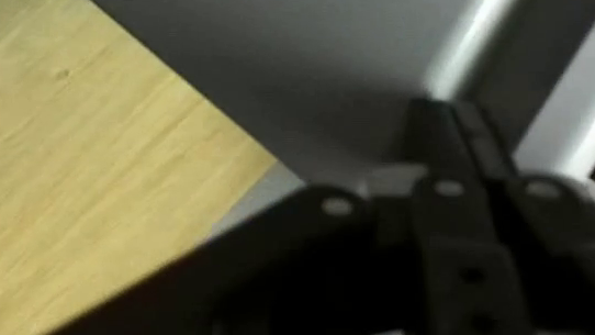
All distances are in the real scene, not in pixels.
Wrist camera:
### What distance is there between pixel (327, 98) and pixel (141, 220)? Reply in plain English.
It's about 21.3 inches.

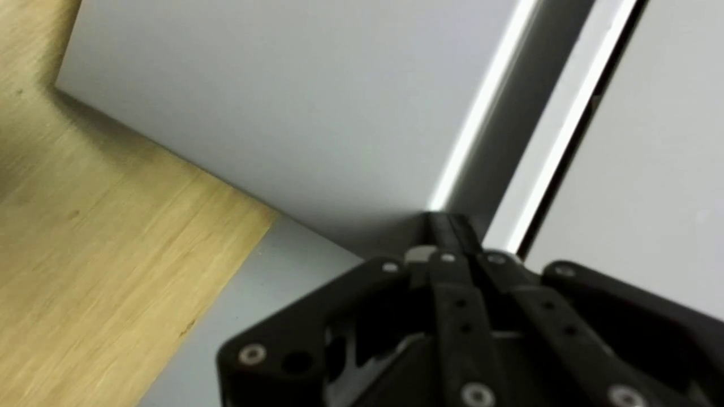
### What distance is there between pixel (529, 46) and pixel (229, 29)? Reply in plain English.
It's about 5.2 inches.

